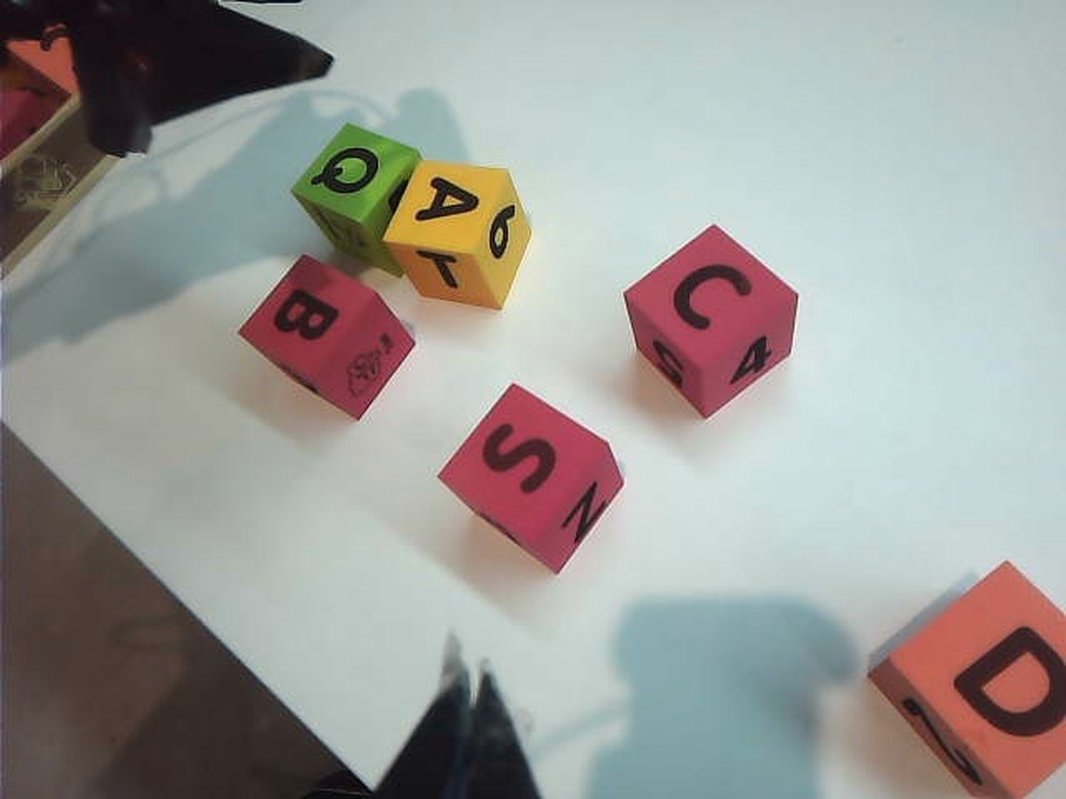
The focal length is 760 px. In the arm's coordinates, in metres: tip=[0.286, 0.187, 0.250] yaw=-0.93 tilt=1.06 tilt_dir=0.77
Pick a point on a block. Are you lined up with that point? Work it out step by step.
Block: pixel (458, 233)
Going straight down, the gripper lands at: (652, 776)
Offset right in the image ≈ -0.074 m
Offset up in the image ≈ 0.226 m
Image right, in the arm's axes = (cos(yaw), sin(yaw)) = (cos(-0.93), sin(-0.93)) = (0.598, -0.802)
Image up, in the arm's axes = (-sin(yaw), cos(yaw)) = (0.802, 0.598)
Move = offset right × image right + offset up × image up = -0.074 × (0.598, -0.802) + 0.226 × (0.802, 0.598) = (0.137, 0.194) m
Goal = tip + move = (0.286, 0.187) + (0.137, 0.194) = (0.423, 0.381) m
Distance to move = √(0.137² + 0.194²) = 0.237 m
Lined up (within 0.02 m)? 0.237 ≥ 0.02, so no
